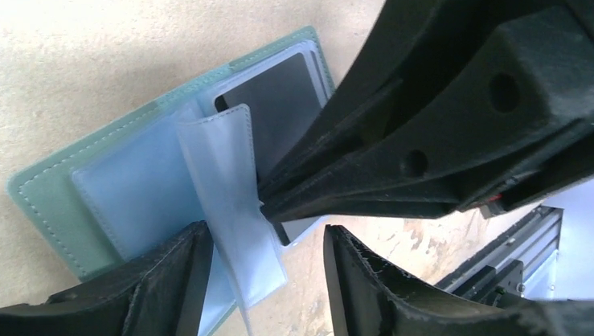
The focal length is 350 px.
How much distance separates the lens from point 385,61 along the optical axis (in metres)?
0.10

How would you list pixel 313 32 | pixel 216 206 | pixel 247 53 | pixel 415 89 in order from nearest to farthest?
pixel 415 89, pixel 216 206, pixel 247 53, pixel 313 32

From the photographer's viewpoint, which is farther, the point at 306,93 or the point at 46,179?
the point at 306,93

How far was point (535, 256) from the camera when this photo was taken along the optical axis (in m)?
0.54

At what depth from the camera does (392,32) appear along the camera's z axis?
0.329 ft

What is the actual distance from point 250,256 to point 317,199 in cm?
4.7

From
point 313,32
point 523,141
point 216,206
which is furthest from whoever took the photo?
point 313,32

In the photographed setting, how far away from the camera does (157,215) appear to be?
5.47 inches

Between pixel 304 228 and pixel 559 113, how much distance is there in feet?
0.50

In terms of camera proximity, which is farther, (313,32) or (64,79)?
(313,32)

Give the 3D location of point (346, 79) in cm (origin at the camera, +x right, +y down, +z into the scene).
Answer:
(1.7, -3.0, 11.8)

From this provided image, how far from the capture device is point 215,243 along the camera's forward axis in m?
0.14

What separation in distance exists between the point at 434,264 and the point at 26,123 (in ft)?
1.09

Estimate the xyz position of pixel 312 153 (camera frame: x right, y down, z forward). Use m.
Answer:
(0.006, -0.006, 0.132)

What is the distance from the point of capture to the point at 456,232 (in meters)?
0.36

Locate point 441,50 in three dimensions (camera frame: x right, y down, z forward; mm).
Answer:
(41, -34, 101)

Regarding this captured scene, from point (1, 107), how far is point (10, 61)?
1.6 centimetres

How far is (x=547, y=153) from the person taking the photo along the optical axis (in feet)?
0.30

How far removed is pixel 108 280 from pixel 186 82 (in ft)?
0.31

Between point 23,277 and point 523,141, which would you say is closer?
point 523,141

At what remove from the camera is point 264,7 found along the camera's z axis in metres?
0.17

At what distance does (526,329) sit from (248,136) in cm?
11.3

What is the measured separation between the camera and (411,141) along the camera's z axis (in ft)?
0.32
